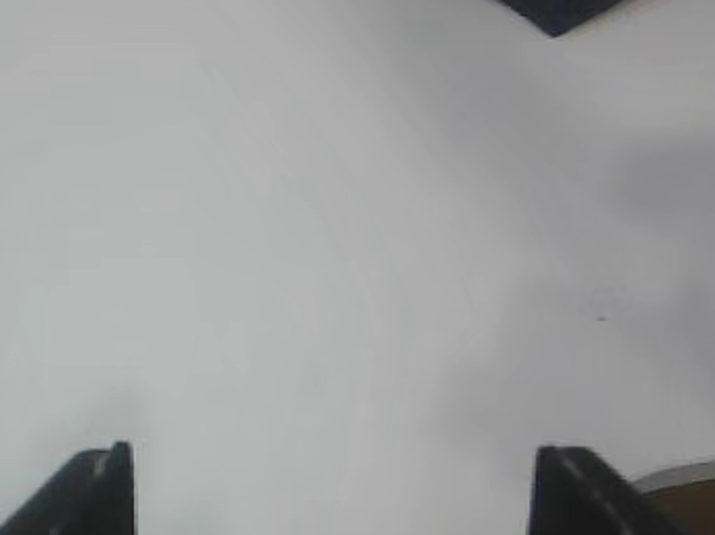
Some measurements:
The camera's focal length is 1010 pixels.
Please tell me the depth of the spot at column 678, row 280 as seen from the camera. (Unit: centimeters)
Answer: 30.5 cm
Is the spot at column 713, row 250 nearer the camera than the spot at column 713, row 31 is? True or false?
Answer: true
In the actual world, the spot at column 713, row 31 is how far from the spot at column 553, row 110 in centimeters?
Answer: 7.0 cm
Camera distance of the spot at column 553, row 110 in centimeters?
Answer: 33.7 cm
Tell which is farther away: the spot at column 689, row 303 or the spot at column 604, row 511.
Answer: the spot at column 689, row 303
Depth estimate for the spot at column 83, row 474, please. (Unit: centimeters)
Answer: 10.7 cm
